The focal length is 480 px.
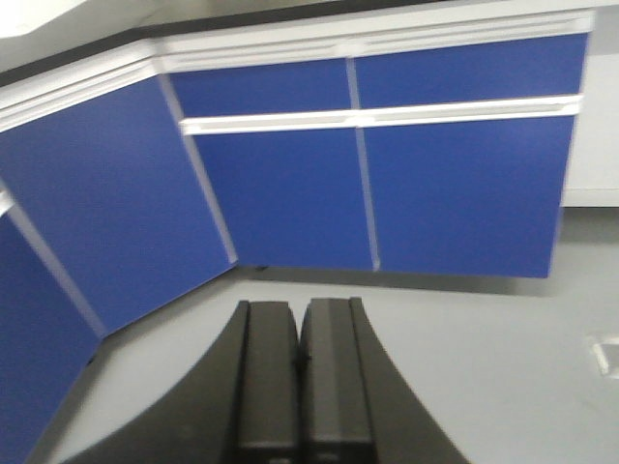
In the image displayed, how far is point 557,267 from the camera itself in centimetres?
120.5

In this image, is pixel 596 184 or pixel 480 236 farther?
pixel 596 184

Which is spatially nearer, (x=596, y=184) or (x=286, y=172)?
(x=286, y=172)

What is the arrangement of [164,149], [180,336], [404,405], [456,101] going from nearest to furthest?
[404,405], [456,101], [164,149], [180,336]

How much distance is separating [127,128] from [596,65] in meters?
1.038

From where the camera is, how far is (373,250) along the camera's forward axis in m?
1.161

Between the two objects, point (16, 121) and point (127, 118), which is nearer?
point (16, 121)

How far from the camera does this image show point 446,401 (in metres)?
0.972

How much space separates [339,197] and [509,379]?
51.4 cm

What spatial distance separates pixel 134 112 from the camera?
39.09 inches

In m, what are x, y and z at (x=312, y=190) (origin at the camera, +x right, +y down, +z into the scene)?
(0.031, -0.047, 1.092)

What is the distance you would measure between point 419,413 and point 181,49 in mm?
962

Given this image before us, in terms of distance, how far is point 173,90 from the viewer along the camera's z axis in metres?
1.009

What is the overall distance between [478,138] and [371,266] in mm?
421

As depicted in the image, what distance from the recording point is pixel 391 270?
46.50 inches

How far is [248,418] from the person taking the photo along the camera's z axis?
81mm

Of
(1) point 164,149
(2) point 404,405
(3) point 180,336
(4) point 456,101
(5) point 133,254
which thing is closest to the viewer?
(2) point 404,405

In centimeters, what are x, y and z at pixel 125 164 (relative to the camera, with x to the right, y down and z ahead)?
(-37.5, -10.0, 103.3)

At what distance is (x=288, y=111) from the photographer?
0.980 m

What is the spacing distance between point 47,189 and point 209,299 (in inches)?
20.13

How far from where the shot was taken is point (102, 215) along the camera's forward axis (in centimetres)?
105.5

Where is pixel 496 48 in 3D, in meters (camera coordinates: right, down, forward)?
(0.334, -0.276, 0.814)

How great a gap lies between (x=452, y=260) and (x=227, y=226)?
0.558 meters
